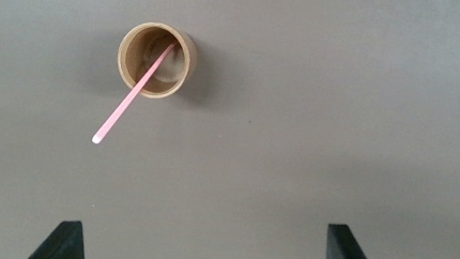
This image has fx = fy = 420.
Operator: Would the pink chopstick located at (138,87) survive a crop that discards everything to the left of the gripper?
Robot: No.
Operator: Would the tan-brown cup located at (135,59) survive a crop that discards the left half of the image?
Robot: No.
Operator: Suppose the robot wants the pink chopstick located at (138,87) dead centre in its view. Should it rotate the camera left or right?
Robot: Left.
